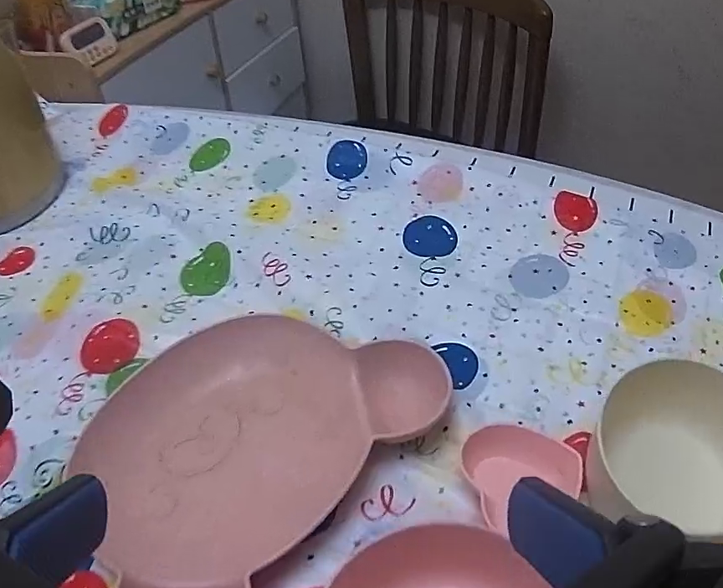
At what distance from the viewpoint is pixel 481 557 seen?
0.274 m

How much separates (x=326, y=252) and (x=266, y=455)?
0.185m

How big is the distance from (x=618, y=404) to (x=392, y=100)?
1073mm

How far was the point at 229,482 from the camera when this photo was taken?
0.351 meters

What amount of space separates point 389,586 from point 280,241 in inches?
11.67

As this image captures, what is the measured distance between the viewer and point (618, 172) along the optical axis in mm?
1216

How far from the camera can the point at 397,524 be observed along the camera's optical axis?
322mm

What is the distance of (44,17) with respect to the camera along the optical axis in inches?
30.42

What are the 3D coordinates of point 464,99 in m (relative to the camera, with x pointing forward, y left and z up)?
(1.188, -0.206, 0.386)

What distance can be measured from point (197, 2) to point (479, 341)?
0.848 m

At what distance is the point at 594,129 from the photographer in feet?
3.875

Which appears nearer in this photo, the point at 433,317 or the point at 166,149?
the point at 433,317

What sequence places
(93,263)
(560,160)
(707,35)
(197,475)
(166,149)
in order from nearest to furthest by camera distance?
1. (197,475)
2. (93,263)
3. (166,149)
4. (707,35)
5. (560,160)

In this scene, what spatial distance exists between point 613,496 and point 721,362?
183 mm

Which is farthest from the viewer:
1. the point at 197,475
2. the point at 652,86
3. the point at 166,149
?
the point at 652,86

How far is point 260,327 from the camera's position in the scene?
40.6cm

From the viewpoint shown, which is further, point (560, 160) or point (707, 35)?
point (560, 160)

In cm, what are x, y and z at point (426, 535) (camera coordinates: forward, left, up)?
(27.2, -3.1, -11.1)

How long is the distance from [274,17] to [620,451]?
3.588 feet

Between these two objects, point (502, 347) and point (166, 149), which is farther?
point (166, 149)

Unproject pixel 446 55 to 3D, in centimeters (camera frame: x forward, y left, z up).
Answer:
(116.4, -17.2, 47.0)

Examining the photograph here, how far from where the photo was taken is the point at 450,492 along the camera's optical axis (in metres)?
0.338

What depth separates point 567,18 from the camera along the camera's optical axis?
3.461 feet
